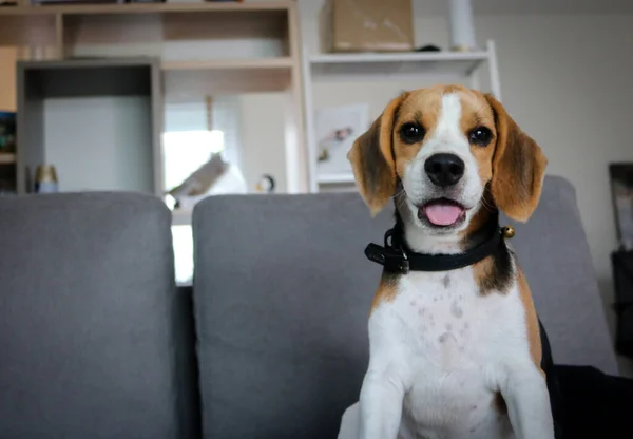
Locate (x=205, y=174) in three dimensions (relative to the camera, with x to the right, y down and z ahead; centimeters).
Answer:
(-43, -18, 238)

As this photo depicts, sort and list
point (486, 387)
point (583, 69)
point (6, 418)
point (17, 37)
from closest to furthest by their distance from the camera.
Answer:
point (486, 387)
point (6, 418)
point (17, 37)
point (583, 69)

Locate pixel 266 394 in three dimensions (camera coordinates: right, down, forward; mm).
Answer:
(-89, 311, 1083)

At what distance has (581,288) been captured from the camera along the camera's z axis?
1.19 meters

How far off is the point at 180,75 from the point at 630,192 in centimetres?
267

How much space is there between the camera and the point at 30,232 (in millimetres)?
1024

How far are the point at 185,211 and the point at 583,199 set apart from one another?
8.07 feet

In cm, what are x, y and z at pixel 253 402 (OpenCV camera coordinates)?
(-11, 32, 108)

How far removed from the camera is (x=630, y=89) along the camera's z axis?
12.2ft

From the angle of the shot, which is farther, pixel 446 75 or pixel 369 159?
pixel 446 75

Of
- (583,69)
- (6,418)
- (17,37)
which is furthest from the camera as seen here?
(583,69)

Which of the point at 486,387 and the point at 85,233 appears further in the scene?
the point at 85,233

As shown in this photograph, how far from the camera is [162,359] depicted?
1.02 meters

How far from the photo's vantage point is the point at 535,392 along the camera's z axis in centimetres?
70

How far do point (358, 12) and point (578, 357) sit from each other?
155cm

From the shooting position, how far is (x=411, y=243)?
2.57ft

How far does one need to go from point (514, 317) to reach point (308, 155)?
5.23ft

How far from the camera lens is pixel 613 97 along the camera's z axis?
12.1ft

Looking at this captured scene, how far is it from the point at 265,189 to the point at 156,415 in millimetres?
1613

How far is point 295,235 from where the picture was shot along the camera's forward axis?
1.14 metres

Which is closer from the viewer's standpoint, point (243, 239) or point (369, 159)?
point (369, 159)

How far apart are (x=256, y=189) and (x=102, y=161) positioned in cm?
66

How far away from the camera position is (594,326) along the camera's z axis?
1181 mm
